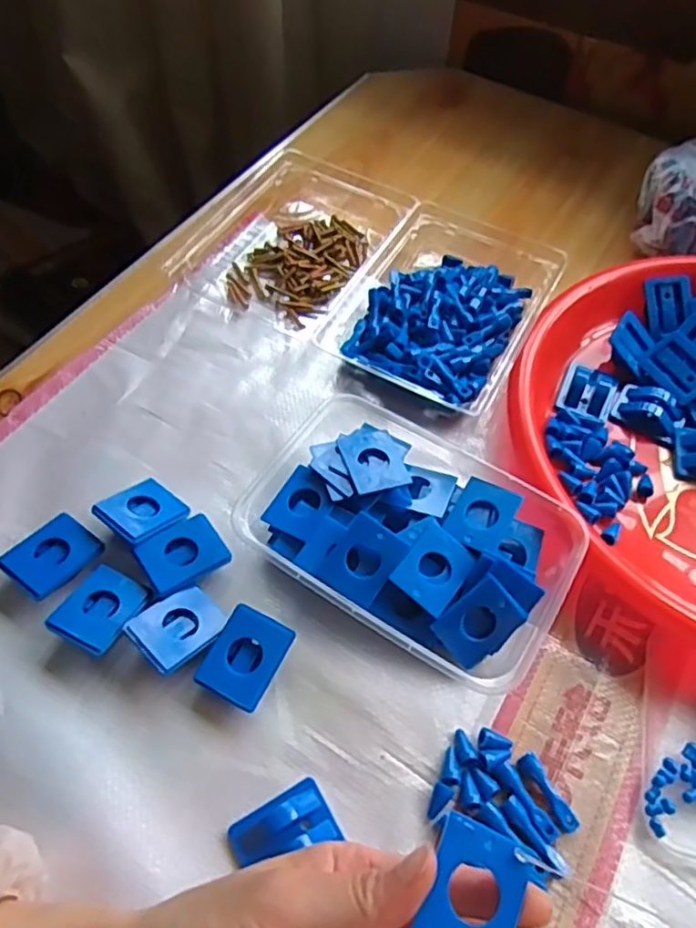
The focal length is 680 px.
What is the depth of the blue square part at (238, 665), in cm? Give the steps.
Edges: (268, 616), (222, 699)
Physical span: about 4.8 cm
Span in the image = sqrt((268 - 222)^2 + (699 - 616)^2) = 95 px
Distance from the camera = focal length * physical span / span in the image = 680 * 4.8 / 95 = 34.4 cm
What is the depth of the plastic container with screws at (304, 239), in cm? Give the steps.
Edges: (164, 268), (414, 202)
Physical span: about 19.6 cm
Span in the image = sqrt((414 - 164)^2 + (268 - 202)^2) = 259 px
Distance from the camera = focal length * physical span / span in the image = 680 * 19.6 / 259 = 51.5 cm
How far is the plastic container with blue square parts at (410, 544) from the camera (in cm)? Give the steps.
Edges: (277, 456), (553, 619)
Physical span: about 17.8 cm
Span in the image = sqrt((553 - 277)^2 + (619 - 456)^2) = 321 px
Distance from the camera = focal length * physical span / span in the image = 680 * 17.8 / 321 = 37.7 cm
